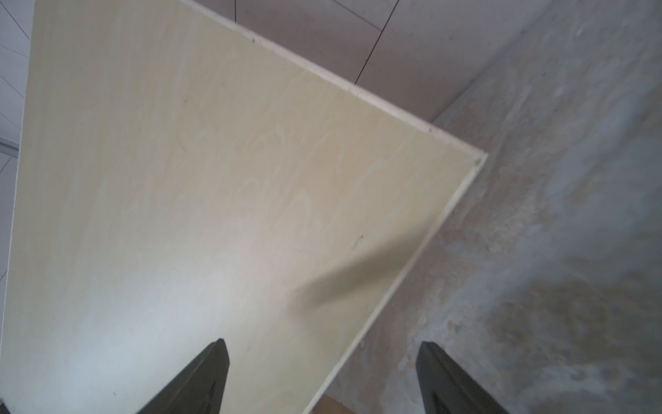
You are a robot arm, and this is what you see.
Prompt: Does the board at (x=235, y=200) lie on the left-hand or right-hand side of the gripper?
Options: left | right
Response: left

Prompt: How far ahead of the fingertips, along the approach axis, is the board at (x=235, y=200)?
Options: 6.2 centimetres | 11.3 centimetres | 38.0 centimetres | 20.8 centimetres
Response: 6.2 centimetres

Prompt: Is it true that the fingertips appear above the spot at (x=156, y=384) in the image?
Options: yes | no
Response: yes

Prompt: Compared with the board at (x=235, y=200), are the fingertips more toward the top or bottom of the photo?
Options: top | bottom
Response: bottom

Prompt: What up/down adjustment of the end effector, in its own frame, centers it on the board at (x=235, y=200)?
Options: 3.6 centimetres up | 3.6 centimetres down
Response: 3.6 centimetres up

